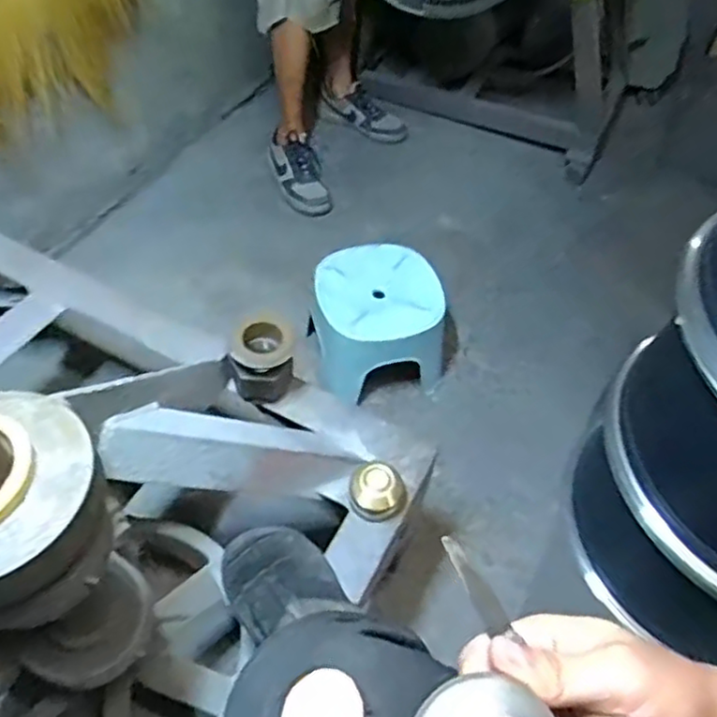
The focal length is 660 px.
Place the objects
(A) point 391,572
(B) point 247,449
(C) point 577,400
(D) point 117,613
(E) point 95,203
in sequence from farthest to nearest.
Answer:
(E) point 95,203 > (C) point 577,400 > (A) point 391,572 > (B) point 247,449 > (D) point 117,613

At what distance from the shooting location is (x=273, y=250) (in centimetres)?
145.7

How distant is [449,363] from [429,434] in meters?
0.14

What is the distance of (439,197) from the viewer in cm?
157.4

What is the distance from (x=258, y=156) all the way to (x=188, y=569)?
877mm

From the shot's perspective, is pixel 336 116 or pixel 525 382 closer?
pixel 525 382

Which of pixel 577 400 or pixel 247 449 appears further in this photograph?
pixel 577 400

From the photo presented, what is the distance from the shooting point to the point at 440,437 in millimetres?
1191

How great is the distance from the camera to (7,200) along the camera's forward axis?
45.90 inches

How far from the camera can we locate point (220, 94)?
5.167 feet

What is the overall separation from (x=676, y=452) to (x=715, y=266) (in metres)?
0.31

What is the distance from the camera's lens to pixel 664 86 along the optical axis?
1.68 metres

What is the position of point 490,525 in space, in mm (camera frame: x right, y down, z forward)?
(216, 270, 1082)

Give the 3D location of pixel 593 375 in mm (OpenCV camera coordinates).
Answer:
(439, 31, 1220)

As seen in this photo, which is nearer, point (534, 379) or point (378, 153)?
point (534, 379)

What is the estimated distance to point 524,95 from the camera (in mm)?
1731

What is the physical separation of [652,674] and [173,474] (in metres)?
0.55

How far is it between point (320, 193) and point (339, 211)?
58 mm

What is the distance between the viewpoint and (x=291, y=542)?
0.71 m

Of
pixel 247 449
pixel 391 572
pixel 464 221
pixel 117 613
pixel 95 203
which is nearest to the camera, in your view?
pixel 117 613

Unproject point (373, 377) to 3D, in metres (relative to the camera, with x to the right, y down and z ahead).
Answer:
(0.028, 0.033, 1.192)

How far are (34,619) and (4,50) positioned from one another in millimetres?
893

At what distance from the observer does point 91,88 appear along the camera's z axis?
1.21 m
